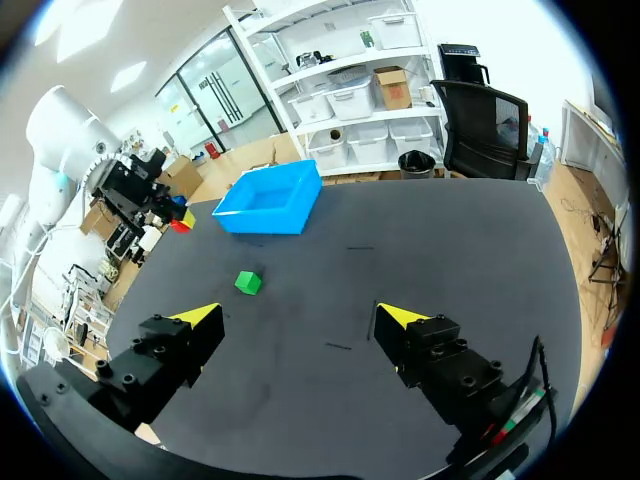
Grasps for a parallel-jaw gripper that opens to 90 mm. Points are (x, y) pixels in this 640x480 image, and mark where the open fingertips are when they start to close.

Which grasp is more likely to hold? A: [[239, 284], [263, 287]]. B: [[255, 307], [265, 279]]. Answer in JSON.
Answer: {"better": "A", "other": "slips"}

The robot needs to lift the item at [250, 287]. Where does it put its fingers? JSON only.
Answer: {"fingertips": [[238, 303], [269, 272]]}

